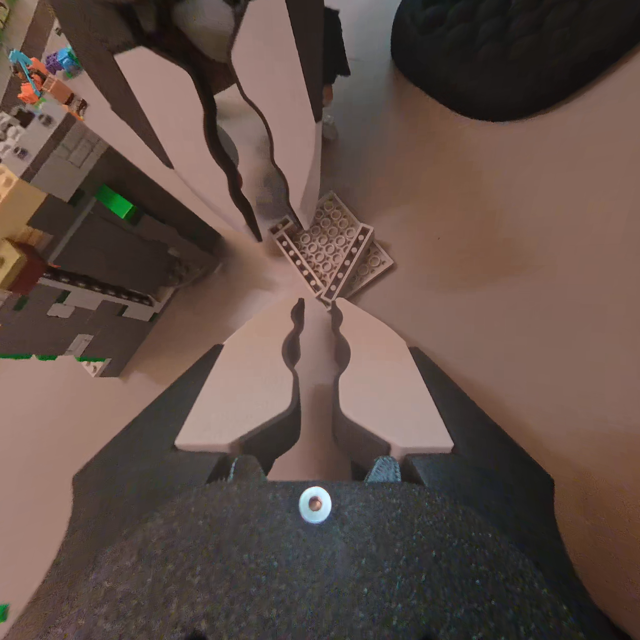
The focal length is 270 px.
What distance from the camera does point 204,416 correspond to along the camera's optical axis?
0.225ft

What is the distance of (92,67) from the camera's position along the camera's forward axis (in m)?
0.106

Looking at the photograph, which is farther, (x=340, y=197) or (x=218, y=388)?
(x=340, y=197)

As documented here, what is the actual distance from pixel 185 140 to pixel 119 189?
42 millimetres

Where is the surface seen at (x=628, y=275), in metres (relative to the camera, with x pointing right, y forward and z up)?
(0.147, 0.128, 0.021)

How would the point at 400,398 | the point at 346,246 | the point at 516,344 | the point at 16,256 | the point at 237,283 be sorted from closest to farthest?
the point at 400,398, the point at 16,256, the point at 516,344, the point at 346,246, the point at 237,283

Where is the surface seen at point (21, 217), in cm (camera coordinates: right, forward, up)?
(-12.3, 11.0, 4.2)

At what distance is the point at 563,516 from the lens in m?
0.118

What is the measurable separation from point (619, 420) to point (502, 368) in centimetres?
4.9

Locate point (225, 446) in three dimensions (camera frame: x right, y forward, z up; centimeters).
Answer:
(-2.2, 6.2, -2.9)

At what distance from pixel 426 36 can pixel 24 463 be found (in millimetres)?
400

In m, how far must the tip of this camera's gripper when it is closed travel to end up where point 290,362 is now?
0.050

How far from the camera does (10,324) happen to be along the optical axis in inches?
5.00

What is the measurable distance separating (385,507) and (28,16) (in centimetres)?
62.0

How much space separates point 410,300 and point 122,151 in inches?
11.01

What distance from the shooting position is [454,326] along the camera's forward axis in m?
0.144

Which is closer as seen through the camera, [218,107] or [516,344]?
[516,344]

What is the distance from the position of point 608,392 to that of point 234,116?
0.960 feet

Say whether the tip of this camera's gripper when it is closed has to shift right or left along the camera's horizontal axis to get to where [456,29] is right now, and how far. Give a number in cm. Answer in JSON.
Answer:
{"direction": "right", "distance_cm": 8.0}

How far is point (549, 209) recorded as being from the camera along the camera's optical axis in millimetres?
142

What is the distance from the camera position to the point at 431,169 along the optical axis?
163 millimetres

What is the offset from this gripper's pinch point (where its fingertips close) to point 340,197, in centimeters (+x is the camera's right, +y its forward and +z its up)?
(1.5, 3.2, 7.1)

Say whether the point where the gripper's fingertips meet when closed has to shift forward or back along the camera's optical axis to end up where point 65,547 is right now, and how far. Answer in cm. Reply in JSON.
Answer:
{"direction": "back", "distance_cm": 9.8}

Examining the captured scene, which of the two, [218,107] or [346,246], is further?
[218,107]

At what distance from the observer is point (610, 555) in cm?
11.1

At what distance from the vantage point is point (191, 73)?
108 mm

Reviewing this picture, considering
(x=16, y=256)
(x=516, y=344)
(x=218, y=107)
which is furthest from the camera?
(x=218, y=107)
